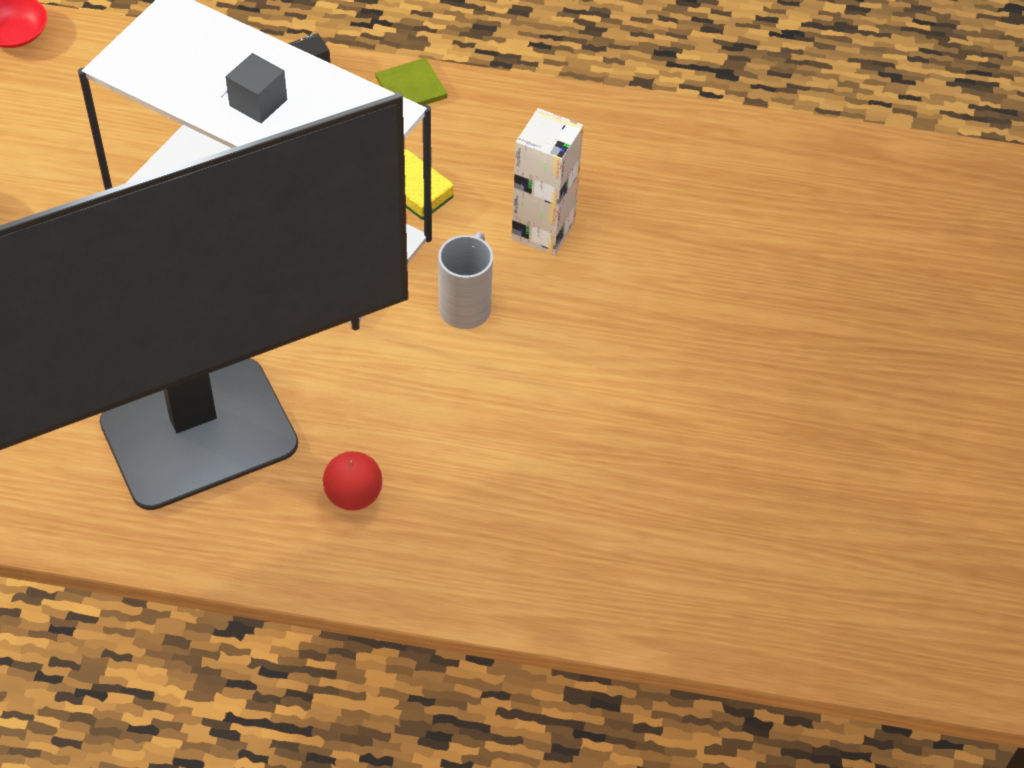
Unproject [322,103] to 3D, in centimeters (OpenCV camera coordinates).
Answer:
(-24.1, -35.7, 231.0)

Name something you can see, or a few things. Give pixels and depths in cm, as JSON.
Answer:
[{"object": "monitor", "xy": [200, 296], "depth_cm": 210.7}, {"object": "mug", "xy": [465, 281], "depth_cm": 234.9}]

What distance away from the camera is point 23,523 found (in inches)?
88.08

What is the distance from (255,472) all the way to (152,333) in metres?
0.261

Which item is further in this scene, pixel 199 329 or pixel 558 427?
pixel 558 427

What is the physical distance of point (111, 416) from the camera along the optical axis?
7.616 ft

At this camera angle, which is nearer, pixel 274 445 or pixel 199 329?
pixel 199 329

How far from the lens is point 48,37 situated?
2728 mm

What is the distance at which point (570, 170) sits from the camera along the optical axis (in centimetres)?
241.2

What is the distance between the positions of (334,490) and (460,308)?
12.87 inches

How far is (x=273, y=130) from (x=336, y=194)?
24.4cm

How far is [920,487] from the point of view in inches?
90.86

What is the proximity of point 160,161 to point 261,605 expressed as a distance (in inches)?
28.78

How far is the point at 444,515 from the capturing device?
89.07 inches

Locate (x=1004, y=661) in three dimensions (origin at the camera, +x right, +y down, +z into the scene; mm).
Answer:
(589, 332, 2168)

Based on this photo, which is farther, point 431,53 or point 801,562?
point 431,53

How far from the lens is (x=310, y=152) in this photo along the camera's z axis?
2006 mm

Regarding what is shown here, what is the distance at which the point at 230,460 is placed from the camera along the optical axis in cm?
228.8
